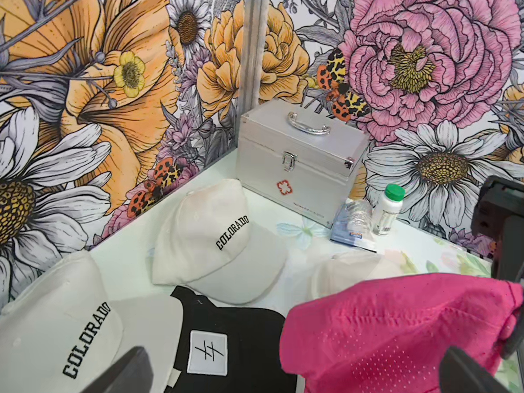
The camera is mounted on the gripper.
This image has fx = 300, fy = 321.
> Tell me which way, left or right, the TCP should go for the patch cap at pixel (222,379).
left
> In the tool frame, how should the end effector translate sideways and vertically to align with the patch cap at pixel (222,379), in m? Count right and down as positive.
(-0.091, 0.262)
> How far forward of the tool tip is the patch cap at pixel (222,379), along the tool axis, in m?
0.166
